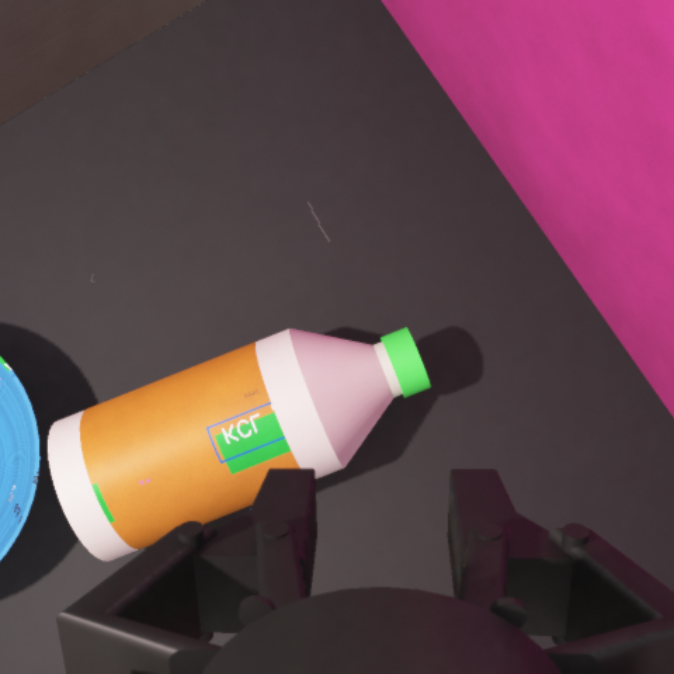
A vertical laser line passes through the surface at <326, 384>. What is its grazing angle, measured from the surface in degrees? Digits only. 57
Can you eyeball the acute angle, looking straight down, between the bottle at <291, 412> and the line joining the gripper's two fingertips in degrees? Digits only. 22
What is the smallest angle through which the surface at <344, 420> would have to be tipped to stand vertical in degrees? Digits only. 41
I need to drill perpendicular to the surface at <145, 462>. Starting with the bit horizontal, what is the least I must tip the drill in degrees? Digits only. 83
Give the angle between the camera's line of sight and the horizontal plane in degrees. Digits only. 78
